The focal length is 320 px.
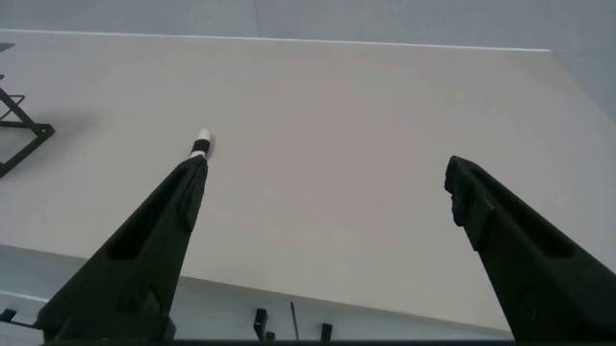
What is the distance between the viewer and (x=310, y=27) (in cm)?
68.9

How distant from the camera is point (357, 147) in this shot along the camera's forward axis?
432 mm

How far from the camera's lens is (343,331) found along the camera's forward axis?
0.357m

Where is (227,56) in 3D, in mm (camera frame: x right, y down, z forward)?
(-159, -241, 635)

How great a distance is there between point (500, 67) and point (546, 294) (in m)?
0.614

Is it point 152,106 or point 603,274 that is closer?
point 603,274

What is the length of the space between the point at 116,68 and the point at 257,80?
1.000 ft

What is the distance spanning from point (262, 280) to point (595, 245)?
34.4cm

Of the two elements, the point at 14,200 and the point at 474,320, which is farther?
the point at 14,200

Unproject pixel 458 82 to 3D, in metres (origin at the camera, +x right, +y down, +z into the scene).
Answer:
(0.264, -0.159, 0.534)

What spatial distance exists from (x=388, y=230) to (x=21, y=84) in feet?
2.429

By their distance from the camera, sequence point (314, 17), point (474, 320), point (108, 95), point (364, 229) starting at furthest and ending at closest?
point (314, 17) → point (108, 95) → point (364, 229) → point (474, 320)

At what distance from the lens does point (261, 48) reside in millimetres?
651

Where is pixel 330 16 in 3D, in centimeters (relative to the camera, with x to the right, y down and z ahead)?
(5.4, -33.6, 66.3)

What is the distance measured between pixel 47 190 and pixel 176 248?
0.433m

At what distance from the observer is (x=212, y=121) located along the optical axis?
1.600ft

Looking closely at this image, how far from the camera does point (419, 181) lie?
1.270 ft

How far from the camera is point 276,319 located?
36.2cm

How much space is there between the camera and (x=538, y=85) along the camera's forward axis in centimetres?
51.9

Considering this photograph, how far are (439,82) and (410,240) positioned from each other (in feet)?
1.081

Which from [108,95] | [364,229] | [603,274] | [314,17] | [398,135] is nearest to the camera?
[603,274]

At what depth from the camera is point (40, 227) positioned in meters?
0.367

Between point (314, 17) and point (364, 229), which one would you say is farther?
point (314, 17)
